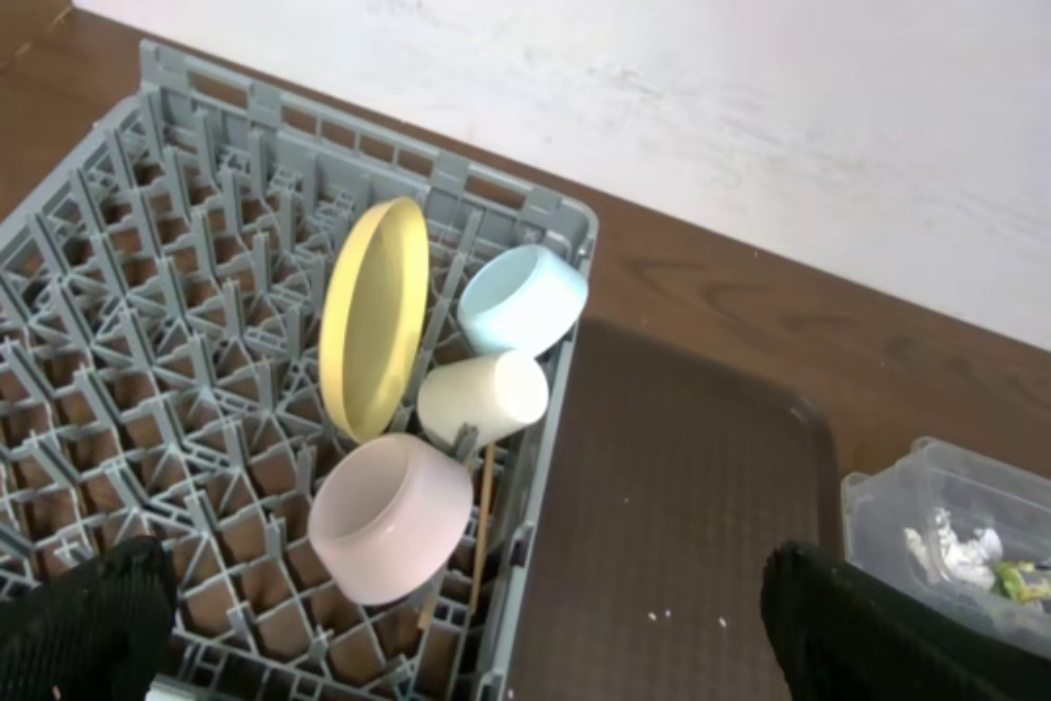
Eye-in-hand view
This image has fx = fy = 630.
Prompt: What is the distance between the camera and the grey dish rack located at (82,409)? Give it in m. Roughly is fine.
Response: about 0.50 m

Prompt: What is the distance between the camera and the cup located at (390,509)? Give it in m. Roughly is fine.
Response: about 0.40 m

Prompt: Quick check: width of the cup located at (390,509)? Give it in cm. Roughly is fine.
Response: about 11 cm

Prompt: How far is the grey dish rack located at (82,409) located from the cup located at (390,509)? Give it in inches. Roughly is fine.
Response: about 11 in

